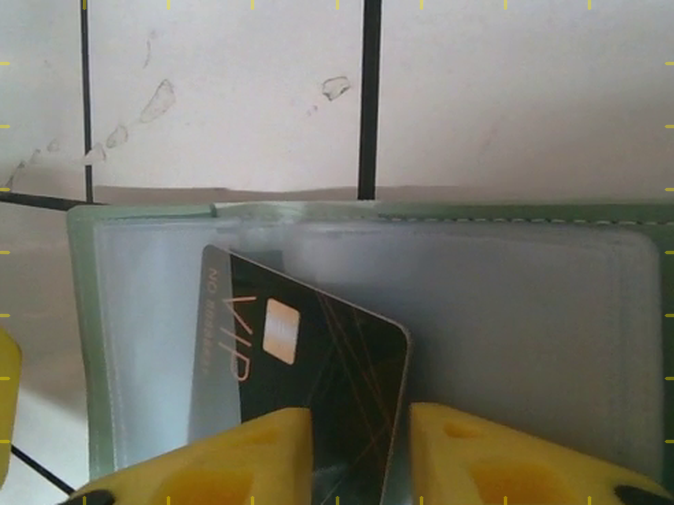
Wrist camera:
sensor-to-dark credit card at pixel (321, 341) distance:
10.3 centimetres
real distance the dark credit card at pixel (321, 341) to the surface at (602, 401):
4.9 centimetres
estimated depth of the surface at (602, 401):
8.0 centimetres
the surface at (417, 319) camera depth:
9.6 centimetres
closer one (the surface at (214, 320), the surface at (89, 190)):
The surface at (214, 320)
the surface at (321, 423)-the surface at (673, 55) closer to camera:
The surface at (673, 55)
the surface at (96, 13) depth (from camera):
15.0 centimetres
